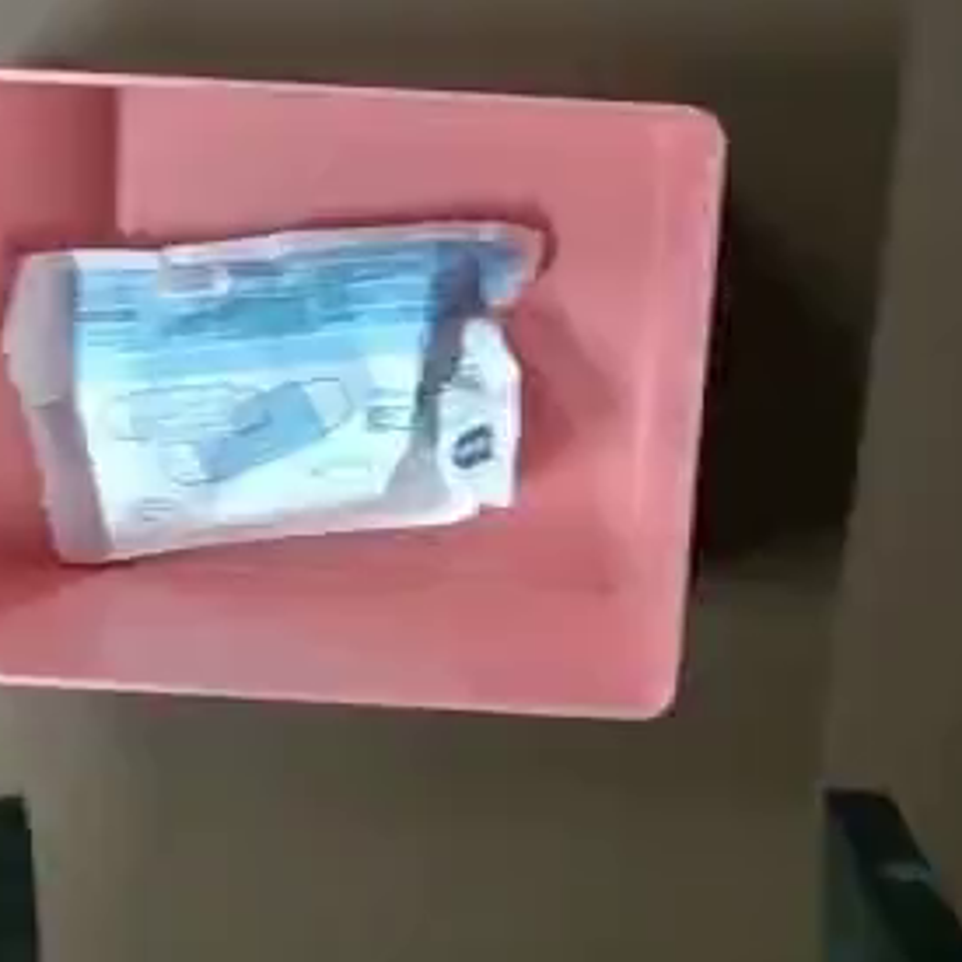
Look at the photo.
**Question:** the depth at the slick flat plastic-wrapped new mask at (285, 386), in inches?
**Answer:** The camera is 20.0 in from the slick flat plastic-wrapped new mask at (285, 386).

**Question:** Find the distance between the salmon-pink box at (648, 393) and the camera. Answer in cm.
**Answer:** Around 52.8 cm.

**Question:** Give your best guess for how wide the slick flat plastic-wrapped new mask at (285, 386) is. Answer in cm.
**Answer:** 11.8 cm, roughly.

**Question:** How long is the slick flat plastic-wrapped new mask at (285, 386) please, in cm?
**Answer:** It's 18.6 cm long.

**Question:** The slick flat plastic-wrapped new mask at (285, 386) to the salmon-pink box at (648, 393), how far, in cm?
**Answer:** Around 14.0 cm.

